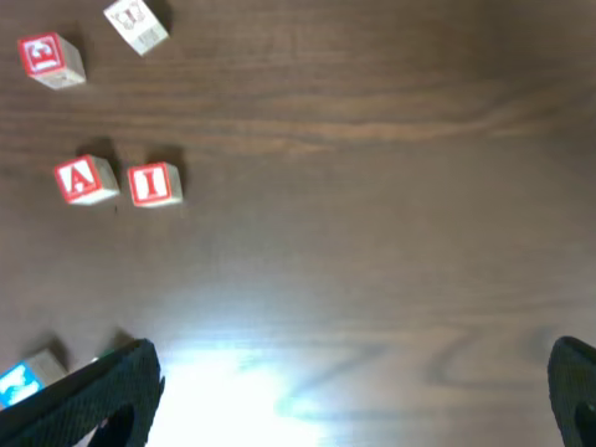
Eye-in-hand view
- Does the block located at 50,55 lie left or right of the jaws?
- left
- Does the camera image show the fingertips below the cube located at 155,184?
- yes
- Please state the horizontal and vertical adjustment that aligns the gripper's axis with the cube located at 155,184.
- 0.155 m to the left, then 0.034 m down
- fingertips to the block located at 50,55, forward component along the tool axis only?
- approximately 0.266 m
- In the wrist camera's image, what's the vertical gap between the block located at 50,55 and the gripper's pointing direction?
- 0.060 m up
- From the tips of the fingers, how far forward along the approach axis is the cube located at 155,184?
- approximately 0.230 m
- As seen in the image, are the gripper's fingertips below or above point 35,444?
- above
